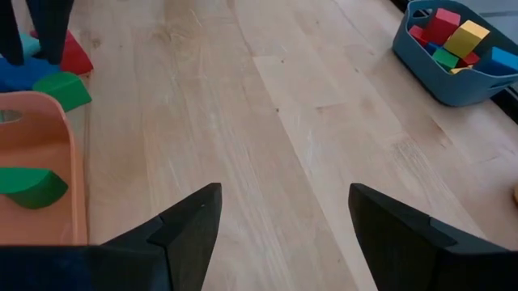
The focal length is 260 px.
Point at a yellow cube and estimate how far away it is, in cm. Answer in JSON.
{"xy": [470, 33], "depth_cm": 31.9}
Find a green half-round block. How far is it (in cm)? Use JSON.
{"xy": [35, 187], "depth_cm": 18.5}
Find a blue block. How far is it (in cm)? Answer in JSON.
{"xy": [19, 76], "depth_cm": 24.5}
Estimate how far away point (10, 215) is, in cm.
19.7
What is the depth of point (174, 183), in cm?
23.0
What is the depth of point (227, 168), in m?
0.245
